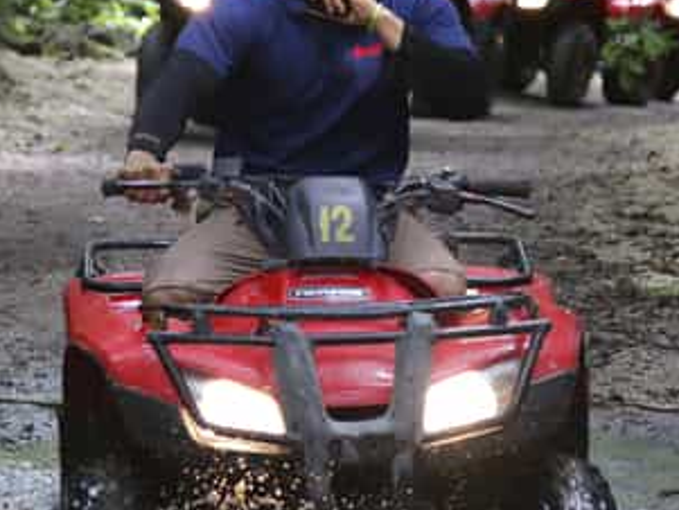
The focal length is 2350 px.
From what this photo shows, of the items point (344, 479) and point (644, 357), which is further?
point (644, 357)

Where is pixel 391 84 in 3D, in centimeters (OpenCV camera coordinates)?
(12, -38, 522)

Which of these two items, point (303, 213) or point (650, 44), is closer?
point (303, 213)

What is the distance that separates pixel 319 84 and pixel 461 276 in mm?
579

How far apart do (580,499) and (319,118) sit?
1080mm

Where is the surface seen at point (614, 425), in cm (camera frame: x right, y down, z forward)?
(83, 51, 707)

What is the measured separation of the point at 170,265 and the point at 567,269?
17.5 feet

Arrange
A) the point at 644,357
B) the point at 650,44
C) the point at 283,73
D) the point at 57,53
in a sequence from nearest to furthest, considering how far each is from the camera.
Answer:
the point at 283,73, the point at 644,357, the point at 650,44, the point at 57,53

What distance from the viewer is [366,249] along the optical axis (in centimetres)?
471

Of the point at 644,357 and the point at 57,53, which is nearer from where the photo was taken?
the point at 644,357

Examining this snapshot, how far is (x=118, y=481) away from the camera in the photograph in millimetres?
4818

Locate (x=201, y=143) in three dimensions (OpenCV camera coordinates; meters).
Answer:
(-0.87, -0.71, 14.85)

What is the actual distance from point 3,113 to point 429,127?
3.06 meters

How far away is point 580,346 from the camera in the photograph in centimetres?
480

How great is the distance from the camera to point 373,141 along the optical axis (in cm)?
524

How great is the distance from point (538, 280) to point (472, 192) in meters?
0.41

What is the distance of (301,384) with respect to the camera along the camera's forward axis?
4362 mm

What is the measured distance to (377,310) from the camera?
4491mm

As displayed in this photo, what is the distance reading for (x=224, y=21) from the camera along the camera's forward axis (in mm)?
5118

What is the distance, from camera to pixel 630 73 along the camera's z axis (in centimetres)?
1066

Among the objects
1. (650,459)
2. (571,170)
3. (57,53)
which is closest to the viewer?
(650,459)

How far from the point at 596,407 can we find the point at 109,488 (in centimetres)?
280

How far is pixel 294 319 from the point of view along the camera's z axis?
4.57 m
